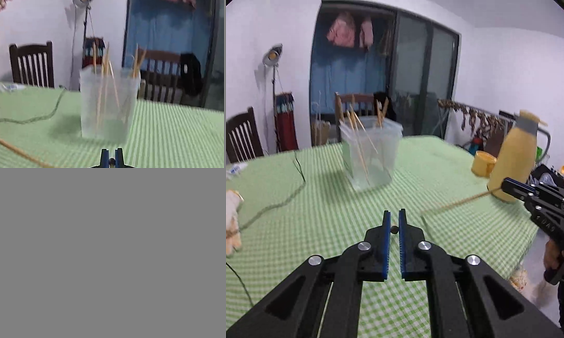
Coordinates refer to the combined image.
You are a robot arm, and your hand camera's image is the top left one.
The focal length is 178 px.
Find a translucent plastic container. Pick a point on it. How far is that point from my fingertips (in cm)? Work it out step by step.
Where the fingertips would meet: pixel (113, 157), depth ≈ 12.9 cm
Translucent plastic container: pixel (109, 105), depth ≈ 42.7 cm
Forward = object depth − fingertip depth = 42.7 − 12.9 = 29.8 cm
Right of the fingertips ≈ -0.9 cm
Down from the fingertips ≈ -4.4 cm
Total distance = √(forward² + right² + down²) = √(29.8² + (-0.9)² + (-4.4)²) = 30.1 cm
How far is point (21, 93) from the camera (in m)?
0.771
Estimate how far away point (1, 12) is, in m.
0.845
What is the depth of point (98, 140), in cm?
47.1
